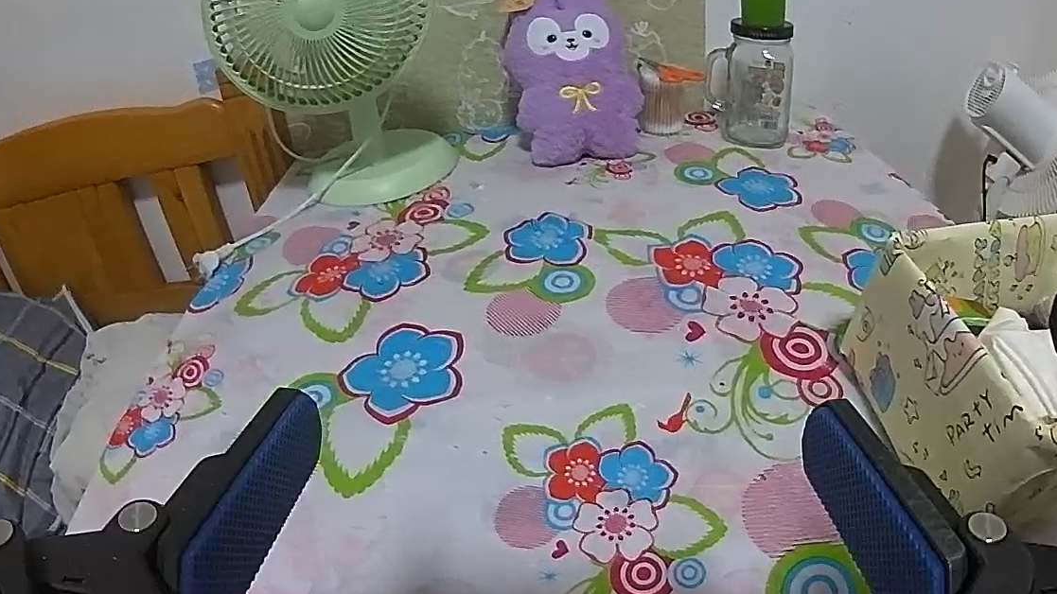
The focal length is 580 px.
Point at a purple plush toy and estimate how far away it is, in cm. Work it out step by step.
Position in the image: (564, 46)
Opposite edges: (519, 84), (624, 60)
Size in pixels = √((624 − 519)² + (84 − 60)²) = 108 px
Physical size ≈ 12.0 cm
Depth = focal length × physical size ÷ size in pixels = 580 × 12.0 ÷ 108 = 64.4 cm
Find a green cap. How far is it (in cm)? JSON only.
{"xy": [765, 0], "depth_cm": 57.0}
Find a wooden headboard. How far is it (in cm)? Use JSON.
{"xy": [96, 247], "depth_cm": 72.9}
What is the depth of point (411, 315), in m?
0.421
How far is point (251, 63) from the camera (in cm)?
46.6
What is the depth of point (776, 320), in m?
0.384
